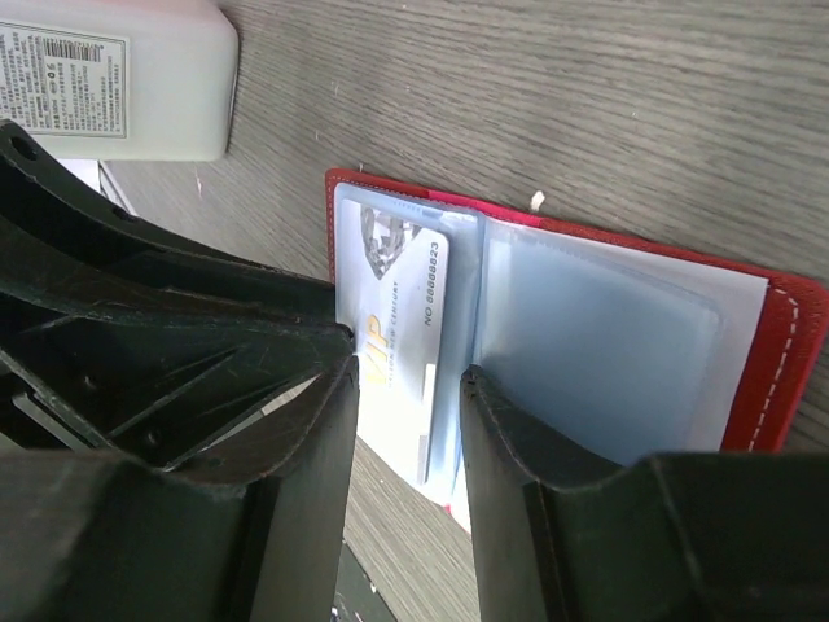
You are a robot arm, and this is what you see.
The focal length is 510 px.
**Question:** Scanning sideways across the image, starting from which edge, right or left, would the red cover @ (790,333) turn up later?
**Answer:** Left.

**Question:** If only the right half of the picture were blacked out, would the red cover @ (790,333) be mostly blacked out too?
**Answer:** Yes.

